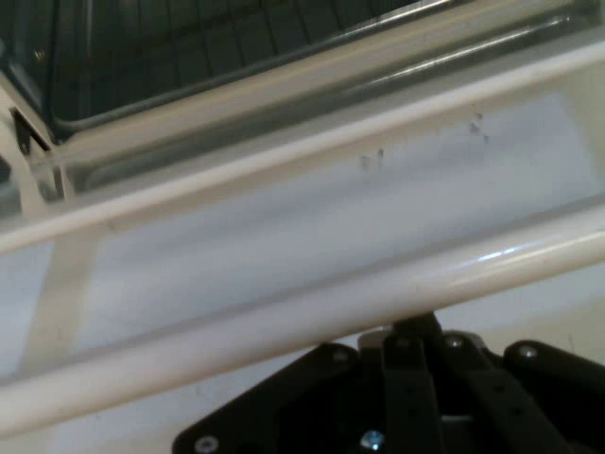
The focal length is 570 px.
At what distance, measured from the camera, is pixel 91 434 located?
31.7 cm

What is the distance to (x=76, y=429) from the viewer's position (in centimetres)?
32.2

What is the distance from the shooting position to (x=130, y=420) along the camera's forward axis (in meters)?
0.317

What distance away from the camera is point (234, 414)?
110 millimetres

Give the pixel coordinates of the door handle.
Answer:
(284, 326)

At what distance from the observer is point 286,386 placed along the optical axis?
4.73 inches
